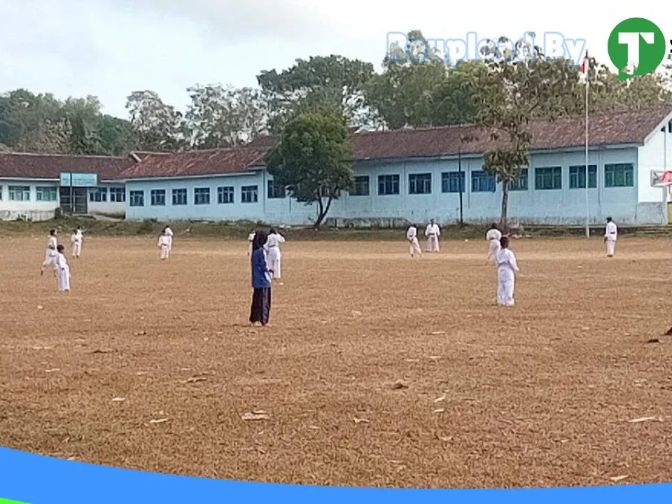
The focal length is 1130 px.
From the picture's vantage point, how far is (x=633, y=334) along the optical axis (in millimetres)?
12691

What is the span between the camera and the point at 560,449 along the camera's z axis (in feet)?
23.3

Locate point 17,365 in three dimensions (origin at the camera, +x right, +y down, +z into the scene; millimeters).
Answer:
(-3061, 1095, 10863)

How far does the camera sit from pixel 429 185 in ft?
183

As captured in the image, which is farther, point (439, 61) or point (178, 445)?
point (439, 61)

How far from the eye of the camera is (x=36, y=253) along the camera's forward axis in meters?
38.4

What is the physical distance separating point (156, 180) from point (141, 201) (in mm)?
2428

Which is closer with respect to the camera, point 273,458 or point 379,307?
point 273,458

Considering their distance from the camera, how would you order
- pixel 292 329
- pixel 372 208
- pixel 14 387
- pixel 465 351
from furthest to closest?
pixel 372 208 > pixel 292 329 > pixel 465 351 > pixel 14 387

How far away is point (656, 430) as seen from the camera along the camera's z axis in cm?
755

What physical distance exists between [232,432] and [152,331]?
6.21 m

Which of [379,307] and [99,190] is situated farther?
[99,190]

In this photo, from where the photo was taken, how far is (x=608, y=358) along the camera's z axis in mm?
10818

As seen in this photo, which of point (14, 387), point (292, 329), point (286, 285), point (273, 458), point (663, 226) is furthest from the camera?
point (663, 226)

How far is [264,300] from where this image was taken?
1423 centimetres

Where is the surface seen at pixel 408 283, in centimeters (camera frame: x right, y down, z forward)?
(140, 60, 2181)

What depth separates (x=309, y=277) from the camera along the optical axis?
23940mm

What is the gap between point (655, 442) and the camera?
722 cm

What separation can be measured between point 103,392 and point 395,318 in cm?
639

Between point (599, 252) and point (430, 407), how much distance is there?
89.7 ft

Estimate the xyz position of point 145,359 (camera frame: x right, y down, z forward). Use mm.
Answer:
(-1889, 1068, 11218)

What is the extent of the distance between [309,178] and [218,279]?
105 ft

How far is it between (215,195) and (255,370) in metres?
54.5
